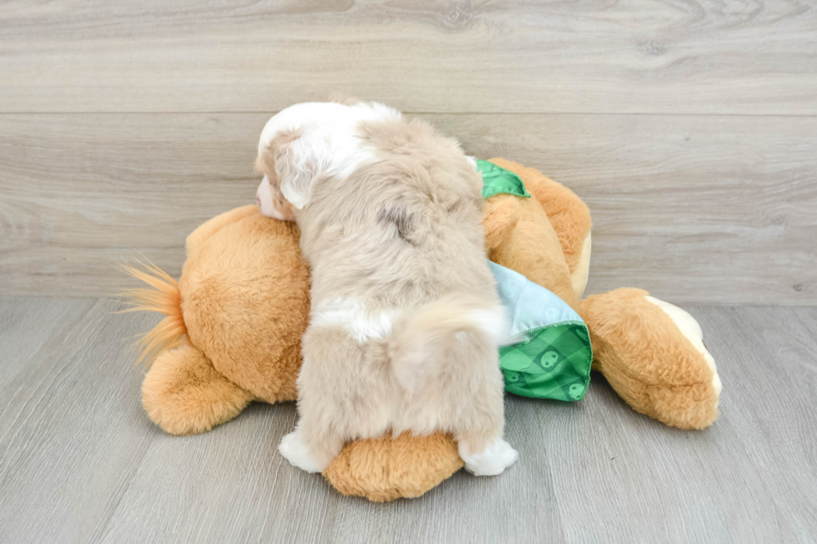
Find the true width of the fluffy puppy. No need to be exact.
It's about 12 cm across.
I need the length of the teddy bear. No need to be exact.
42 cm.
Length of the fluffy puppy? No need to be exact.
I'd guess 25 cm.
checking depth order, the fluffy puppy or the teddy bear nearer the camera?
Should be the fluffy puppy.
